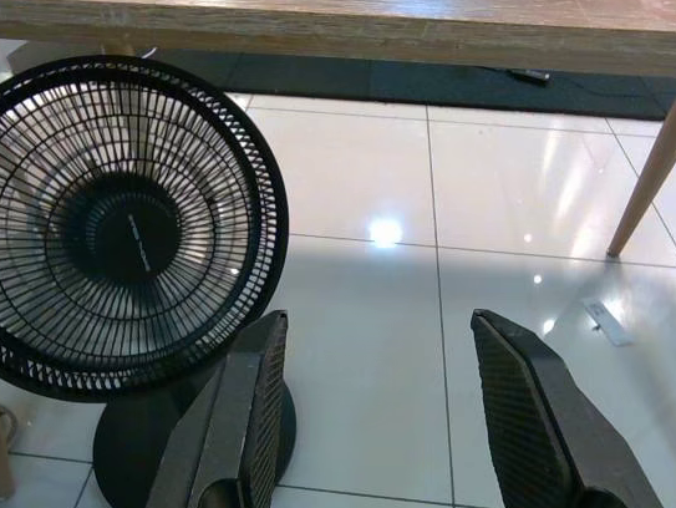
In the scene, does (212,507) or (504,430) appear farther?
(504,430)

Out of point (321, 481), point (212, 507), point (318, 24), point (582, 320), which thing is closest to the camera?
point (212, 507)

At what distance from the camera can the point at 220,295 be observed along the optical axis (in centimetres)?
55.1

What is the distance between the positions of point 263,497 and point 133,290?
0.46m

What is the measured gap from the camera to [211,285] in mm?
542

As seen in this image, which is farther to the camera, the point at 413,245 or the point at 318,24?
the point at 413,245

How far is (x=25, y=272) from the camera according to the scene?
1.464 feet

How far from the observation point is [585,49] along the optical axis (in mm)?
276

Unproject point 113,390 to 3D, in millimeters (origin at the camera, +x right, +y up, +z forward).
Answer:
(-226, -138, 495)

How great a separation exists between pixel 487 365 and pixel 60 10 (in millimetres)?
294

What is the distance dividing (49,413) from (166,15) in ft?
2.56

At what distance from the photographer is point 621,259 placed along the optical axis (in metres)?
1.08

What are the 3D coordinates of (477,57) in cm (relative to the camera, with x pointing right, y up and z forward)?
(7.9, 11.0, 28.5)

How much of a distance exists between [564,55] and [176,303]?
1.371 ft

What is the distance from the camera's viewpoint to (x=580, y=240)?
111.7cm

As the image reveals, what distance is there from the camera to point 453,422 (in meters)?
0.83

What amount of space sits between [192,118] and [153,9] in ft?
0.72

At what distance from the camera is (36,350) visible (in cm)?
45.7

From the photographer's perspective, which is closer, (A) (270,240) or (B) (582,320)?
(A) (270,240)

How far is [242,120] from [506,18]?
302mm

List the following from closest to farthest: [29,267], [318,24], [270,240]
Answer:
[318,24]
[29,267]
[270,240]

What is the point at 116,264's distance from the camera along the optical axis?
483 millimetres

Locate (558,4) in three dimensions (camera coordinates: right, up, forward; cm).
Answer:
(12.3, 13.9, 28.3)
